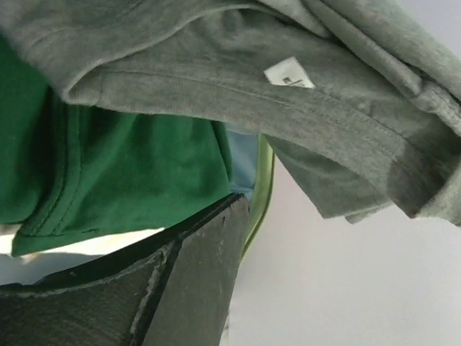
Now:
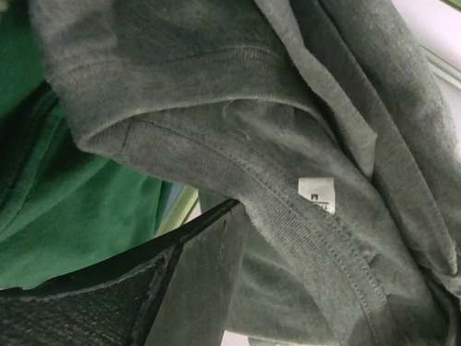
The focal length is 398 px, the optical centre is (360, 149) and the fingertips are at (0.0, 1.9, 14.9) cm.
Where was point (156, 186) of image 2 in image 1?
[208, 132]
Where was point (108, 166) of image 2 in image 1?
[139, 121]
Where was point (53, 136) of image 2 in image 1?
[79, 113]
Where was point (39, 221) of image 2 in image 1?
[108, 178]
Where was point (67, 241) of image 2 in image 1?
[140, 188]
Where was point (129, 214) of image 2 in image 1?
[186, 159]
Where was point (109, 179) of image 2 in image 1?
[149, 134]
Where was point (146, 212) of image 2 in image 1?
[209, 157]
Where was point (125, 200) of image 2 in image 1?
[174, 148]
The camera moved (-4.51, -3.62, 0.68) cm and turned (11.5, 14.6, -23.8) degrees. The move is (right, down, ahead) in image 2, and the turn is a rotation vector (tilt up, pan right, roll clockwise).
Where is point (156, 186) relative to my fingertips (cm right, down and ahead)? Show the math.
Match in image 1: (208, 132)
Lens distortion: small
With the camera's turn undone = (208, 132) rotated by (-11.5, -14.6, 23.8) degrees = (87, 122)
Shift in x = 87 - 156 = -69 px
Pixels from centre = 87 - 360 = -273 px
Depth = (focal length · move right - pixels from centre · move ahead) / shift = (398 · (-4.51) - (-273) · 0.68) / (-69) = (-1794.98 - (-185.64)) / (-69) = -1609.34 / (-69) = 23.3 cm
Right of the camera = (x - centre x) · depth / focal length = (156 - 360) · 23.3 / 398 = -11.9 cm
Down from the camera = (y - centre y) · depth / focal length = (186 - 149) · 23.3 / 398 = 2.2 cm
From the fingertips = (right, down, depth) - fingertips = (-11.9, 2.2, 23.3) - (0.0, 1.9, 14.9) = (-11.9, 0.3, 8.4) cm
If I closed now, would that point be between the fingertips? no
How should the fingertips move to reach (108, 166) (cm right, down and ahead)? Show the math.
Match in image 1: (139, 121)
Lens distortion: small
With the camera's turn undone = (139, 121) rotated by (-11.5, -14.6, 23.8) degrees = (11, 76)
Shift in x = 11 - 108 = -97 px
Pixels from centre = 11 - 360 = -349 px
Depth = (focal length · move right - pixels from centre · move ahead) / shift = (398 · (-4.51) - (-349) · 0.68) / (-97) = (-1794.98 - (-237.32)) / (-97) = -1557.66 / (-97) = 16.1 cm
Right of the camera = (x - centre x) · depth / focal length = (108 - 360) · 16.1 / 398 = -10.2 cm
Down from the camera = (y - centre y) · depth / focal length = (166 - 149) · 16.1 / 398 = 0.7 cm
From the fingertips = (right, down, depth) - fingertips = (-10.2, 0.7, 16.1) - (0.0, 1.9, 14.9) = (-10.2, -1.2, 1.2) cm
If I closed now, would that point be between the fingertips? no
